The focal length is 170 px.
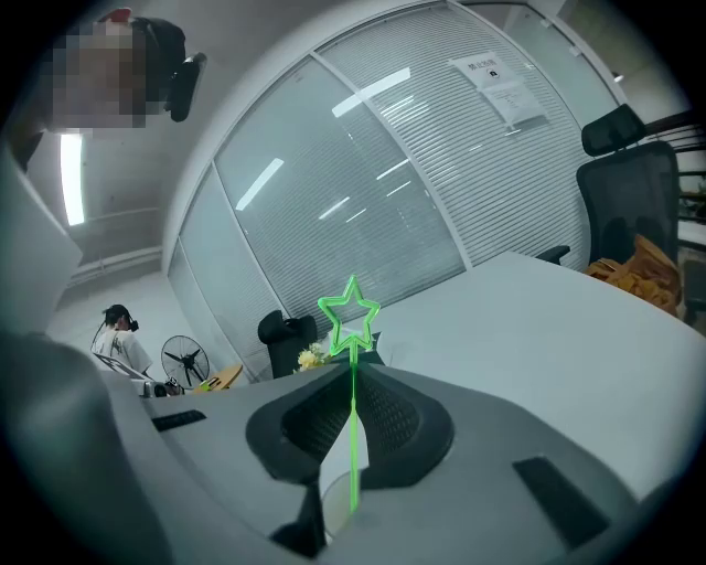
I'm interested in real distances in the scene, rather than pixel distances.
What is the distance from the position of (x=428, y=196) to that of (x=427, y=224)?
12.2cm

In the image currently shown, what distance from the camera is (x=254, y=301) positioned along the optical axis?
3.810 ft

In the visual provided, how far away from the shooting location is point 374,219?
0.752 m

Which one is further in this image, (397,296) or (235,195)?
(235,195)

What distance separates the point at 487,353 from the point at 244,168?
1490mm

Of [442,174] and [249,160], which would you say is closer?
[442,174]

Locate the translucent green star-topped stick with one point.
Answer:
(353,398)

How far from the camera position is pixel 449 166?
0.577 metres

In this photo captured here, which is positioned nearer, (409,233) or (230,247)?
(409,233)

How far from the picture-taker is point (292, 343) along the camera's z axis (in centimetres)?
87.5

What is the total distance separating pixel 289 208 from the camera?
0.863 meters

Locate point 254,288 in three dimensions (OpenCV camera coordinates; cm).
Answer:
(-73.8, 5.3, 112.0)

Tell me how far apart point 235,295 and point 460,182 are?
1.679 metres

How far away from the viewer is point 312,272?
933mm

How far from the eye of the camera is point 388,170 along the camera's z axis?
2.181 feet

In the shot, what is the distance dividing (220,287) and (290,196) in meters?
1.108

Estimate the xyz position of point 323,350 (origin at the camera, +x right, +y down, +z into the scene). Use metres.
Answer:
(-0.109, 0.247, 0.566)

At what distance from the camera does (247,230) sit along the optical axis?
99.6 cm
